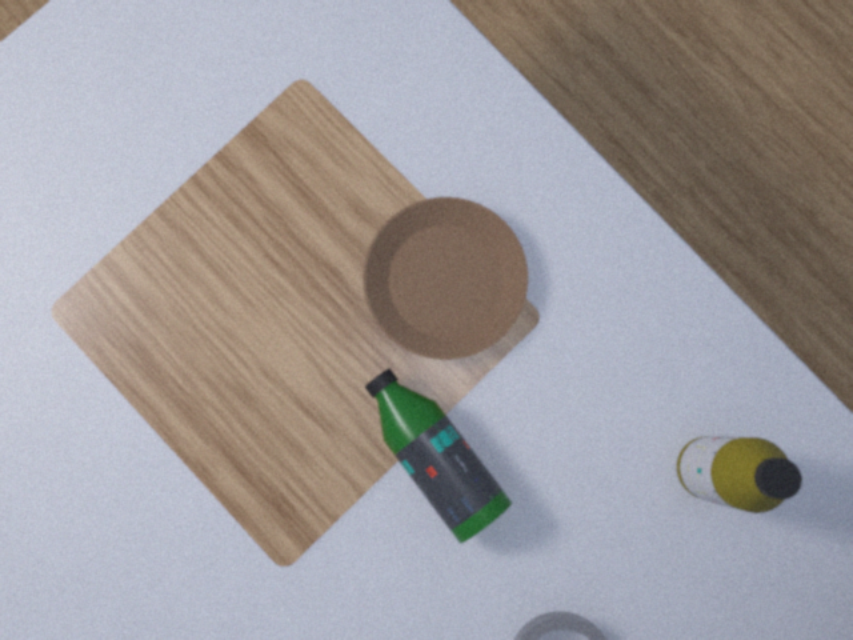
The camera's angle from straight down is 8°.
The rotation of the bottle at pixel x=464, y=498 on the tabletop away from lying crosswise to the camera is 53°.
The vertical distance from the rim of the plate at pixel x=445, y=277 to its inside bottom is 0.017 m.
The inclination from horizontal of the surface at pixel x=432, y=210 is 40°.
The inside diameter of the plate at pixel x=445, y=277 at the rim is 0.152 m.
